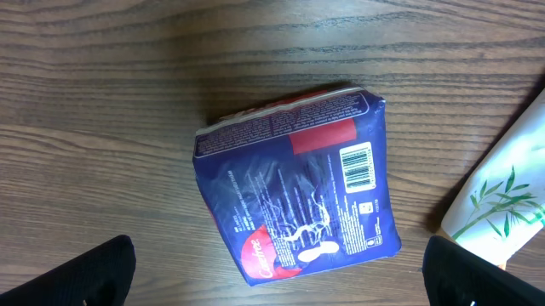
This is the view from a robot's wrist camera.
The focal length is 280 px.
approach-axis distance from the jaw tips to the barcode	7.5 cm
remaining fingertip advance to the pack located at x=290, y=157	7.3 cm
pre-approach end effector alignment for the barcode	4.9 cm to the right; 0.1 cm up
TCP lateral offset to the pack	1.1 cm to the right
